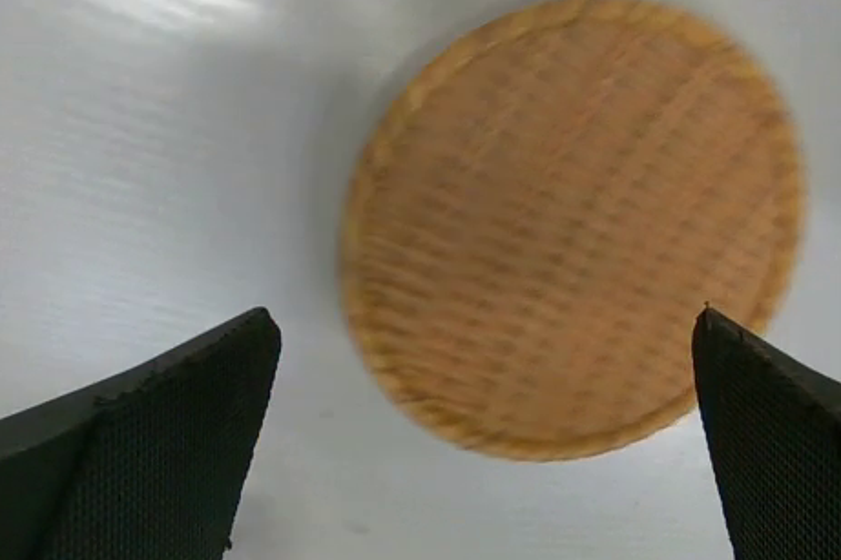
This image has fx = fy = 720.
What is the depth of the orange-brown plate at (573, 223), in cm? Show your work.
True size ≈ 18.6 cm
Opposite edges: (402, 407), (736, 42)
Size in pixels = √((736 − 402)² + (407 − 42)²) = 495 px
Distance = focal length × true size ÷ size in pixels = 720 × 18.6 ÷ 495 = 27.1 cm
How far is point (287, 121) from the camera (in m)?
0.243
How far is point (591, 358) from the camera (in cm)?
29.5
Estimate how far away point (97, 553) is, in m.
0.085
